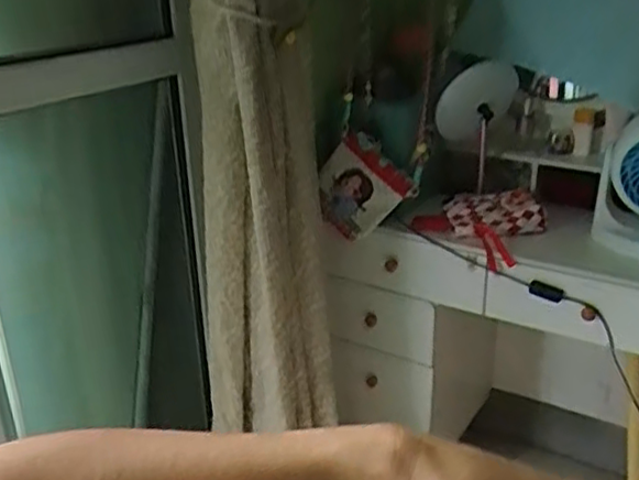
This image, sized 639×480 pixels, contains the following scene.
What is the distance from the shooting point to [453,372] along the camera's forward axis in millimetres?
1730

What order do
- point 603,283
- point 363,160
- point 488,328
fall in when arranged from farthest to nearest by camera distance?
point 488,328
point 363,160
point 603,283

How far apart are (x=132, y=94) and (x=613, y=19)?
94.8 cm

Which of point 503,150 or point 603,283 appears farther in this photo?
point 503,150

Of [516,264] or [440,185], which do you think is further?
[440,185]

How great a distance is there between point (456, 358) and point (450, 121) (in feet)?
1.820

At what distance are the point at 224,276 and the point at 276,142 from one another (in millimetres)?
273

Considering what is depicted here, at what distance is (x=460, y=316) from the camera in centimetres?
155.7

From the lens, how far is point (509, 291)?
54.23 inches

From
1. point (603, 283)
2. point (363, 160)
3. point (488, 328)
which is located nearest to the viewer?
point (603, 283)

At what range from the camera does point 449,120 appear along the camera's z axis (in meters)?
1.485

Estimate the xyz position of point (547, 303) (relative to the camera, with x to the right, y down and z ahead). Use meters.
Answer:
(0.422, 0.117, 1.338)

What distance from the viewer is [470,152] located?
4.991 feet

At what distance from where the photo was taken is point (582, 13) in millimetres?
1467

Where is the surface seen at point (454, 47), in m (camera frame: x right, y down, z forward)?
(0.282, -0.401, 1.515)

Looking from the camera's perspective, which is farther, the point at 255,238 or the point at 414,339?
the point at 414,339

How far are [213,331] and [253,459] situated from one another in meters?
1.154

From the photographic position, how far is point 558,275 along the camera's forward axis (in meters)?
1.297

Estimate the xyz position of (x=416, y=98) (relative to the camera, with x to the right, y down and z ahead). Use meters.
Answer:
(0.196, -0.287, 1.476)

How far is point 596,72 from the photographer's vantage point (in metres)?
1.472

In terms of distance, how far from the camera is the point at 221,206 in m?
1.286

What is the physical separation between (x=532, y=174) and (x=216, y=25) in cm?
76.4

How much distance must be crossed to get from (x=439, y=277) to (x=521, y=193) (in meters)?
0.250
